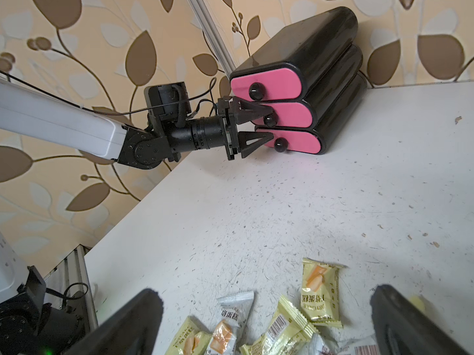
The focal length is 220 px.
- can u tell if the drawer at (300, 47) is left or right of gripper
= right
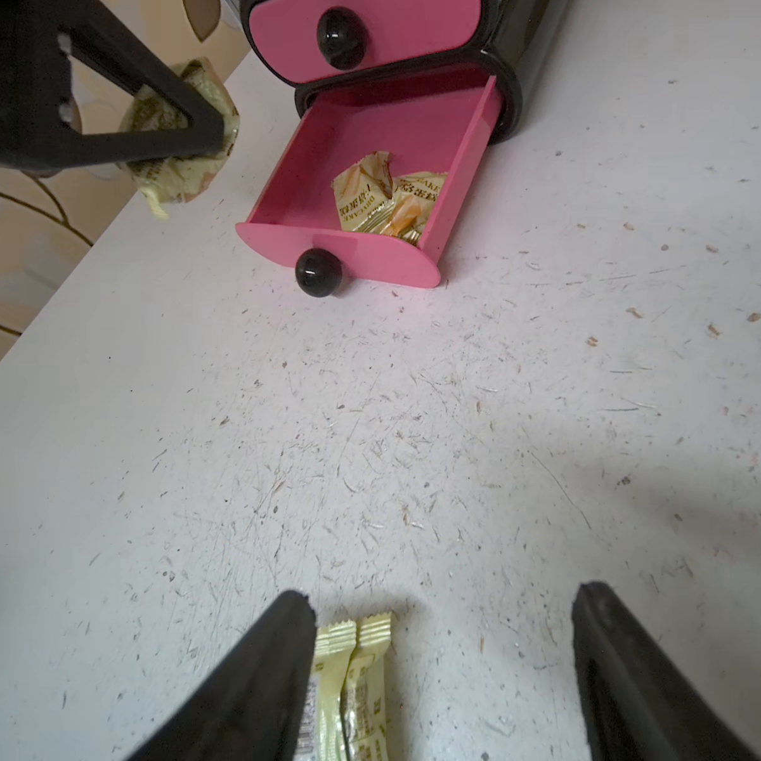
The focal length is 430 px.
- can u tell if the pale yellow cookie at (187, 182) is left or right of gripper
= left
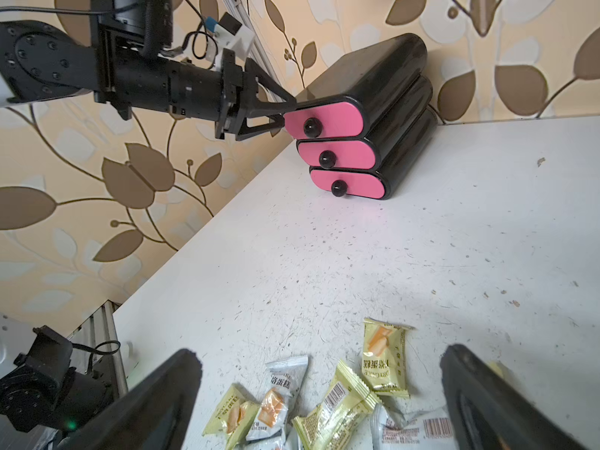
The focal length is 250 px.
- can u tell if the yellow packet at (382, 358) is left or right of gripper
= right
